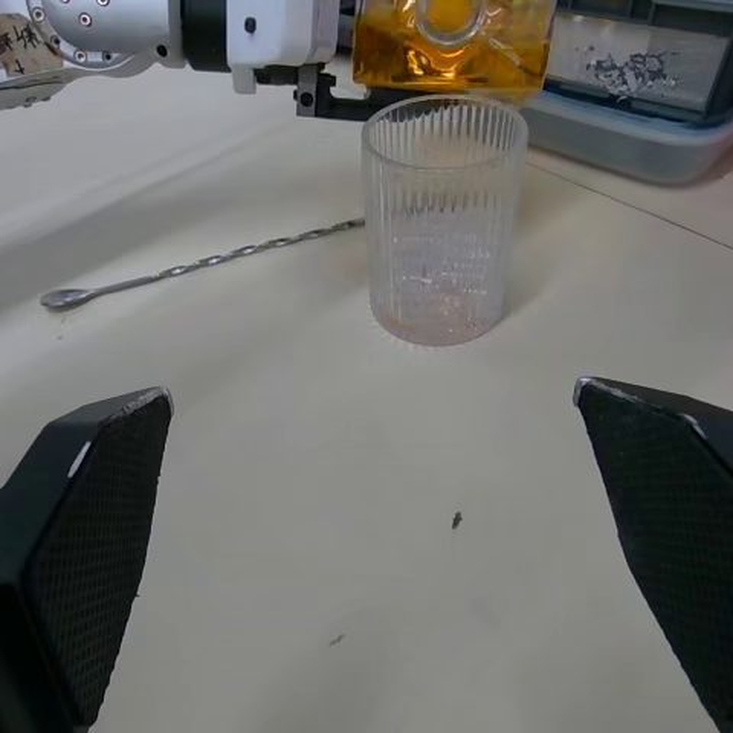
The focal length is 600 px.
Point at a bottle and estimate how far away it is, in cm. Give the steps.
Pixel: (454, 43)
Edges: (353, 50), (548, 50)
Span in the image = 548 - 353 = 195 px
Actual span ≈ 8.5 cm
Distance = focal length * actual span / span in the image = 600 * 8.5 / 195 = 26.2 cm
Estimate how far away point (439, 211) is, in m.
0.233
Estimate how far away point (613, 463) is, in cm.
9.2
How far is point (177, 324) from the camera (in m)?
0.307
